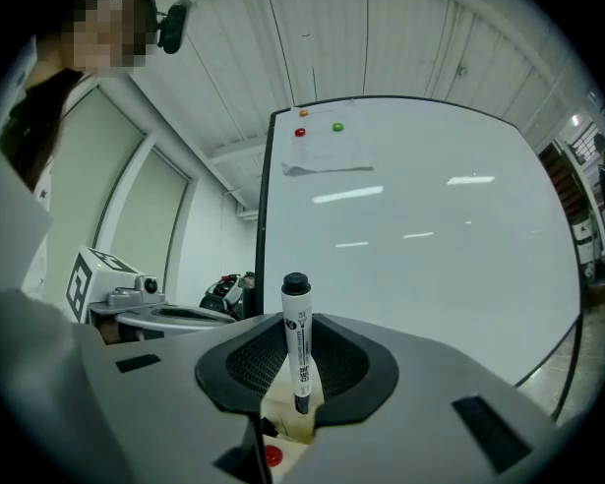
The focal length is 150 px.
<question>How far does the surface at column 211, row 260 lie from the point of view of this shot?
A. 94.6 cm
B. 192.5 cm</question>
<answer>B. 192.5 cm</answer>
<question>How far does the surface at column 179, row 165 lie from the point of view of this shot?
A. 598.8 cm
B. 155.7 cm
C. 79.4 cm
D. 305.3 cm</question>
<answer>B. 155.7 cm</answer>
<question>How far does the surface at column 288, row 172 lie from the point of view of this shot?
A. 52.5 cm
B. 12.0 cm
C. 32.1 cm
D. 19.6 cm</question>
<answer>C. 32.1 cm</answer>
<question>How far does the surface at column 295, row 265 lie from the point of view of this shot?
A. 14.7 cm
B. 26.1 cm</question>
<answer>B. 26.1 cm</answer>
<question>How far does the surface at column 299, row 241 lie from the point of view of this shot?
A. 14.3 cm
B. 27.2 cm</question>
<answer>B. 27.2 cm</answer>
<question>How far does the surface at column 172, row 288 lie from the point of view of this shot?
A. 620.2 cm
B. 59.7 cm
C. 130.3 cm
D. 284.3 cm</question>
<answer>C. 130.3 cm</answer>
